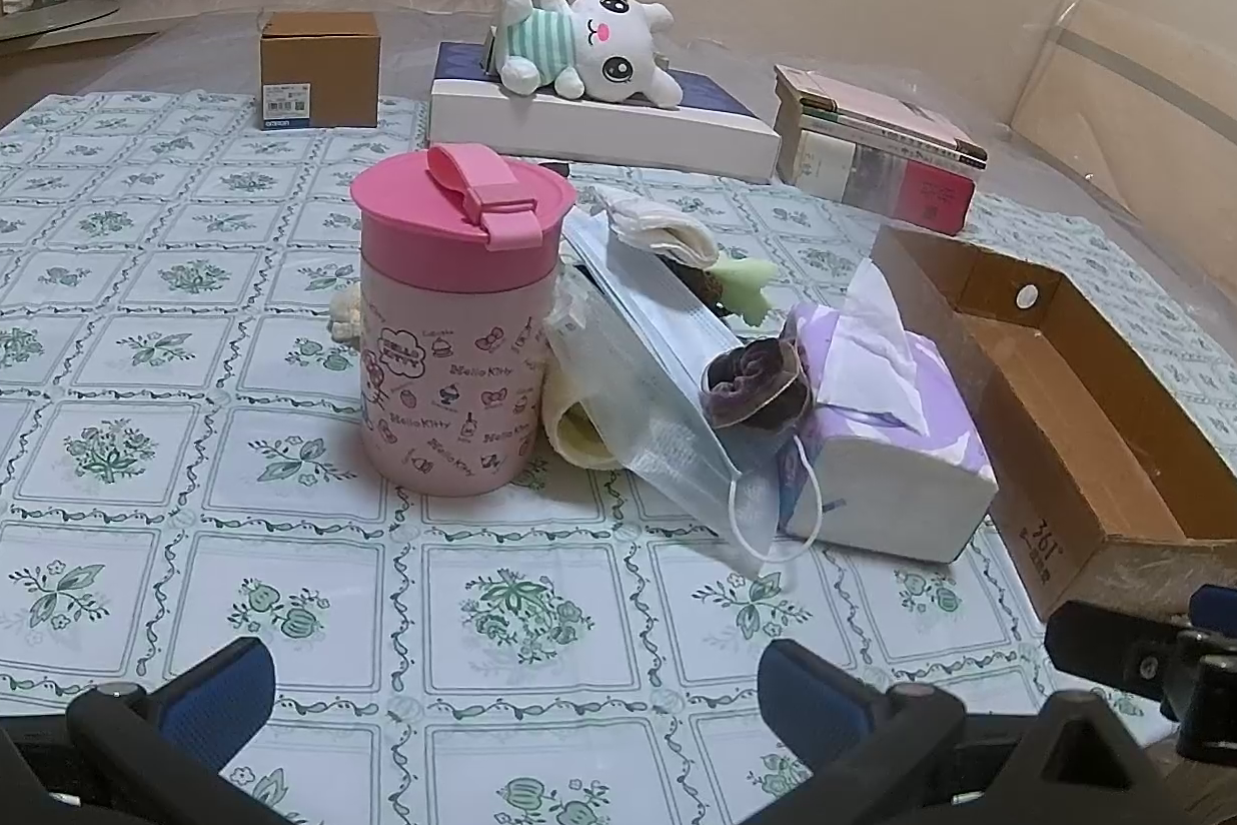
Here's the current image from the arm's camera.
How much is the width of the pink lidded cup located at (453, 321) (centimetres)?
7.6 cm

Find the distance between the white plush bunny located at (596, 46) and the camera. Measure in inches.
24.9 in

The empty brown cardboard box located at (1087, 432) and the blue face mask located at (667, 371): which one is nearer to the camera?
The blue face mask

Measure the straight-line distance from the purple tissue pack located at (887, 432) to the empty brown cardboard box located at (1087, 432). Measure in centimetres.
31.8 cm

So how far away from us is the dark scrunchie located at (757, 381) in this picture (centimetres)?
31.7 cm

